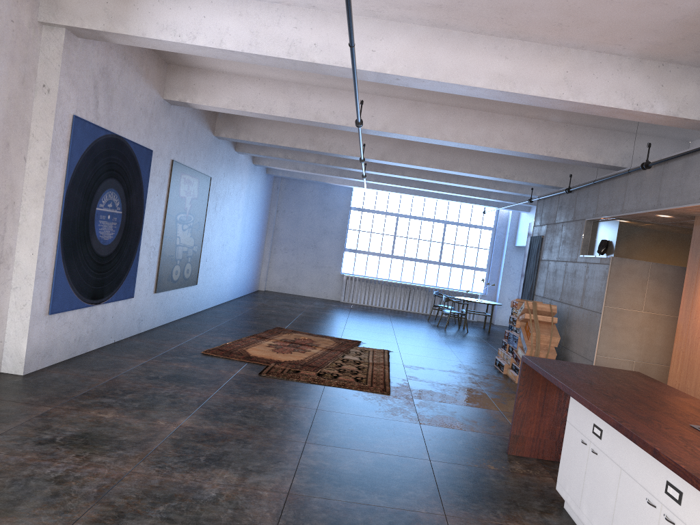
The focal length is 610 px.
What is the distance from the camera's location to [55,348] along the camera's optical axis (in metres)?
6.66

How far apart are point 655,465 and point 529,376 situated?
97.5 inches

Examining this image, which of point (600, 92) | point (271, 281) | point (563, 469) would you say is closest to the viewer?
point (563, 469)

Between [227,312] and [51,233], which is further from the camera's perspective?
[227,312]

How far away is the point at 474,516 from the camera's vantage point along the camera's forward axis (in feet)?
14.0

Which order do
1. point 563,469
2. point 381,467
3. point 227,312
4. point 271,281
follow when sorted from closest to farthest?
point 563,469 → point 381,467 → point 227,312 → point 271,281

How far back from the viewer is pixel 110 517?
3.52 metres

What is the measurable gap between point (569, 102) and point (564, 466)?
11.4 ft

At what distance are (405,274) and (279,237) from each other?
13.6ft

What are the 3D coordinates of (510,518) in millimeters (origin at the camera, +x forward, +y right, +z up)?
(4317, 961, -1731)

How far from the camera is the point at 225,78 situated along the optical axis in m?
8.72

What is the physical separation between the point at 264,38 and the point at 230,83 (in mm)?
3079

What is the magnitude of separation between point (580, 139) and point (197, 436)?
6.71 metres

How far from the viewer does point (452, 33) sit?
5869 millimetres

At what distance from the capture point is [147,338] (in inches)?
349

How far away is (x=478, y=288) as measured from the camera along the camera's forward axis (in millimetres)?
19238

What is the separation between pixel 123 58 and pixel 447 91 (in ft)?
13.1

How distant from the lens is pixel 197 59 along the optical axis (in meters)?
8.24

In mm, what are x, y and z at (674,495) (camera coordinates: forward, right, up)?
(3064, 1512, -1115)

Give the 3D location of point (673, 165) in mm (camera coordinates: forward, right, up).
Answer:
(6998, 3443, 1271)

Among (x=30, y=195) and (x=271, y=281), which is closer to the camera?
(x=30, y=195)

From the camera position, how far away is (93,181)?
22.8 feet

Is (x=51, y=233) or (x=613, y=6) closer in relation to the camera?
(x=613, y=6)
